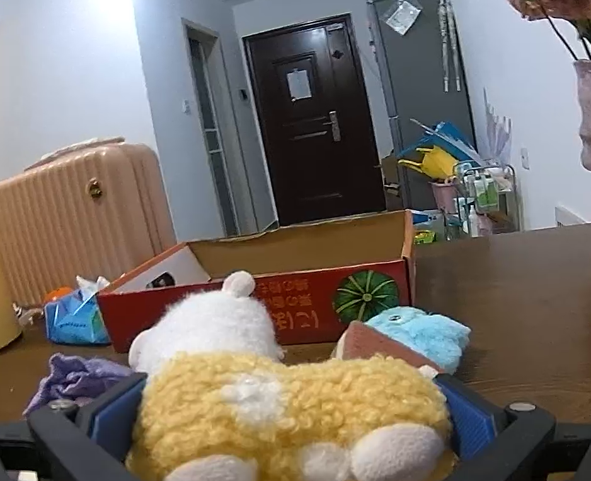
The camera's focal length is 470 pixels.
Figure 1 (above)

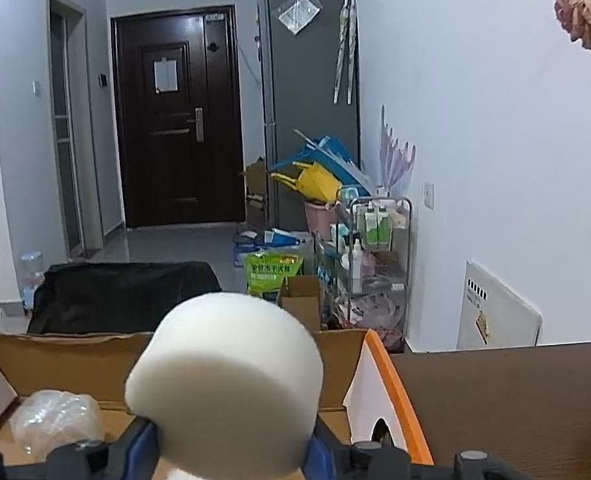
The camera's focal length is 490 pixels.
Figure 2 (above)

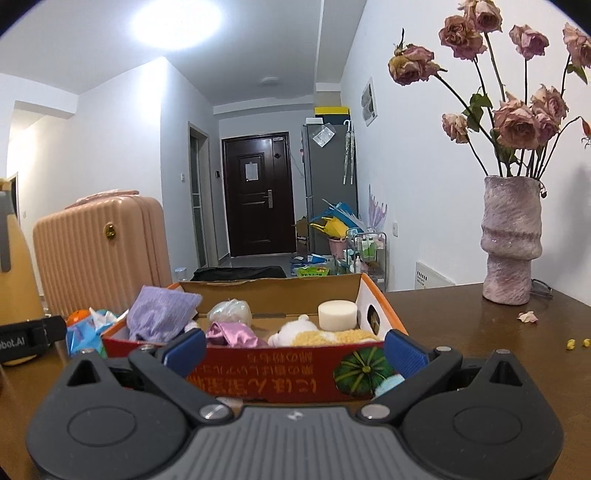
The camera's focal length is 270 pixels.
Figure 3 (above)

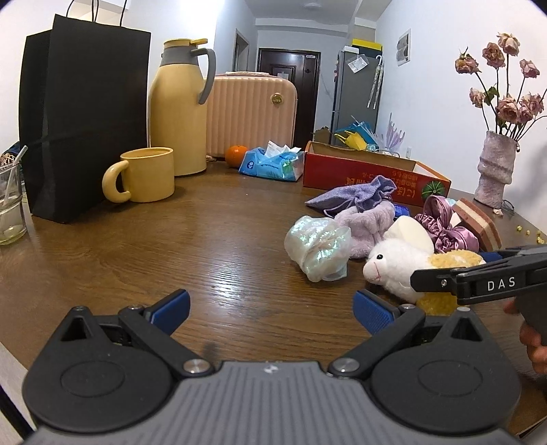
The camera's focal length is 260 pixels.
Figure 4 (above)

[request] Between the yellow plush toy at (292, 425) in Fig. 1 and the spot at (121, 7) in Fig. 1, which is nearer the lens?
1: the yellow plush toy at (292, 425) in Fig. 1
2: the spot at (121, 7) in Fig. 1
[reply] 1
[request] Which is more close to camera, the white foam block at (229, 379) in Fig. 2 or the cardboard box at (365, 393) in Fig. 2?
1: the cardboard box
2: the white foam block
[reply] 2
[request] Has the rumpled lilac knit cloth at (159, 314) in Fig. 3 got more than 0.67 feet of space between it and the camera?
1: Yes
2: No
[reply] 1
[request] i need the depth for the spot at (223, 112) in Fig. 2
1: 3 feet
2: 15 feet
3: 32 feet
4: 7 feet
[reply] 2
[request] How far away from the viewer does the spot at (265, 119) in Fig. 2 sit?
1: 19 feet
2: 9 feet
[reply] 2
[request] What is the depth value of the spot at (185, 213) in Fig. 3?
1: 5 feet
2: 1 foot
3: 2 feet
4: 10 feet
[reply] 4
